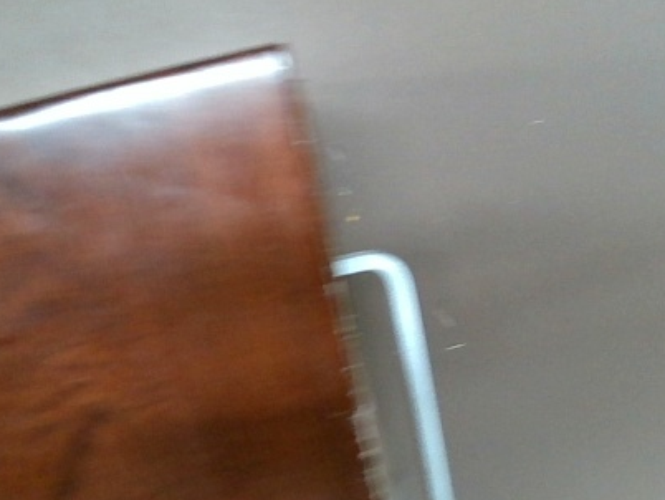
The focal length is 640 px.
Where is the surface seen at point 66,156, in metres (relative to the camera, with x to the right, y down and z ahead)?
(-0.094, -0.033, 0.222)

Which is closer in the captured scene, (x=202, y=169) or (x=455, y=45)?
(x=202, y=169)

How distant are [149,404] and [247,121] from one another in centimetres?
11.3

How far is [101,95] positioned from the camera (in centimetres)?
22.2

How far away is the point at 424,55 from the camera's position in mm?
439

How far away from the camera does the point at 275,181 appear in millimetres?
233

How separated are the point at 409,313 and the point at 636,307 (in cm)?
17.1

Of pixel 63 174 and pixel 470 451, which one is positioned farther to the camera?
pixel 470 451

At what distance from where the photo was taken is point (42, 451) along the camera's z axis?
0.237 meters

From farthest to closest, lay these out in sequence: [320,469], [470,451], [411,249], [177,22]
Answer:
1. [470,451]
2. [411,249]
3. [177,22]
4. [320,469]

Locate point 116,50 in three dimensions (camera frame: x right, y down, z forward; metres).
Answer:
(-0.140, -0.129, 0.414)

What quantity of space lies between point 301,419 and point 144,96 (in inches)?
5.26

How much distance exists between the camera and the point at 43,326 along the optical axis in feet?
0.753

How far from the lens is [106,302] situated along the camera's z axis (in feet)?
0.759

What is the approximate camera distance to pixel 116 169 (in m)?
0.225

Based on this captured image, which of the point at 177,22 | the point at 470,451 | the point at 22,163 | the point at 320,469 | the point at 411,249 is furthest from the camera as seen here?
the point at 470,451

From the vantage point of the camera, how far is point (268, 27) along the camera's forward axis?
42.4cm

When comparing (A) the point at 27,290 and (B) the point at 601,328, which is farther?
(B) the point at 601,328

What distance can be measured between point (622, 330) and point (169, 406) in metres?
0.373

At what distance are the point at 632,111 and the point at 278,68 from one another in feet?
1.068

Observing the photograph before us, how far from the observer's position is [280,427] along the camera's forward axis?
0.813 ft

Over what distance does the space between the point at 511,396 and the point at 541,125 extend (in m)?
0.198

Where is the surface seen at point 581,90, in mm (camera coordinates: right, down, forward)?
(168, -108, 455)
